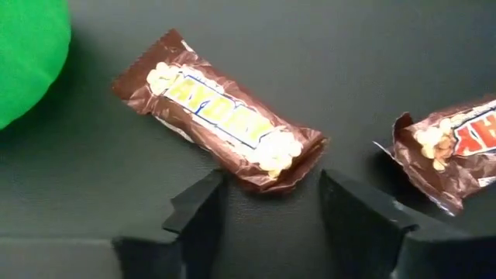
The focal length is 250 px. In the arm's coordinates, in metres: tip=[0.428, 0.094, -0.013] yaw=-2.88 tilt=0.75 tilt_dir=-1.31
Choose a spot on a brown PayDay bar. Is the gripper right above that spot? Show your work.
Brown PayDay bar: at (221, 119)
Going straight down, the gripper lands at: (273, 185)
Error right in the picture: about -0.019 m
Error up in the picture: about 0.017 m
Picture right, in the arm's axes = (cos(yaw), sin(yaw)) = (cos(-2.88), sin(-2.88)) = (-0.966, -0.259)
Picture up, in the arm's axes = (-sin(yaw), cos(yaw)) = (0.259, -0.966)
Move = error right * picture right + error up * picture up = -0.019 * (-0.966, -0.259) + 0.017 * (0.259, -0.966) = (0.023, -0.012) m
Target = tip + move = (0.428, 0.094) + (0.023, -0.012) = (0.451, 0.082) m
Length of the move = sqrt(0.023^2 + (-0.012)^2) = 0.026 m
Lined up (within 0.02 m)? 0.026 >= 0.02, so no
